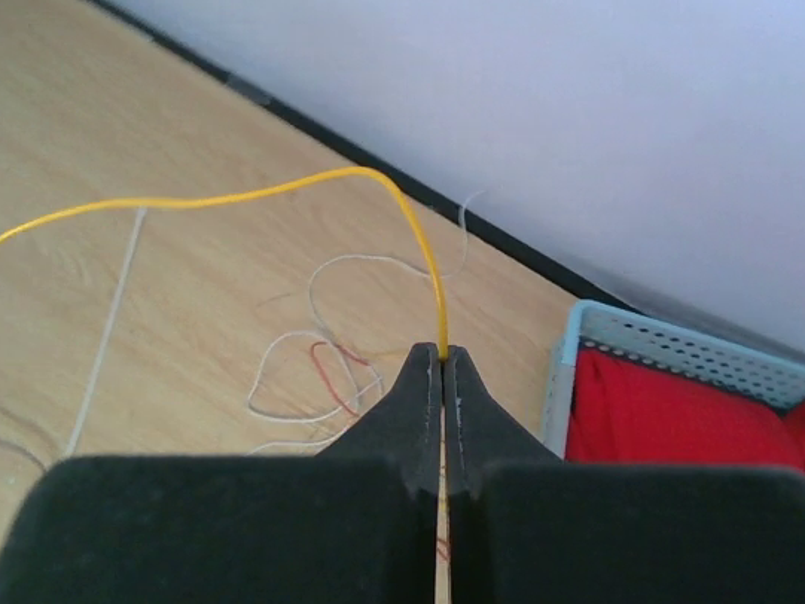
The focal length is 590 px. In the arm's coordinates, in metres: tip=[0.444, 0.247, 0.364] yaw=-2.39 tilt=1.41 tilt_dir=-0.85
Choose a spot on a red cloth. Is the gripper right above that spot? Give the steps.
Red cloth: pixel (637, 412)
Where the gripper would land: (362, 541)
Error right in the picture ≈ 0.216 m
Error up in the picture ≈ 0.098 m
Picture right, in the arm's axes = (cos(yaw), sin(yaw)) = (cos(-2.39), sin(-2.39)) = (-0.731, -0.683)
Picture up, in the arm's axes = (-sin(yaw), cos(yaw)) = (0.683, -0.731)
Move = error right * picture right + error up * picture up = 0.216 * (-0.731, -0.683) + 0.098 * (0.683, -0.731) = (-0.091, -0.219) m
New position = tip + move = (0.444, 0.247) + (-0.091, -0.219) = (0.353, 0.028) m
Length of the move = sqrt((-0.091)^2 + (-0.219)^2) = 0.237 m
Lined up (within 0.02 m)? 0.237 >= 0.02, so no
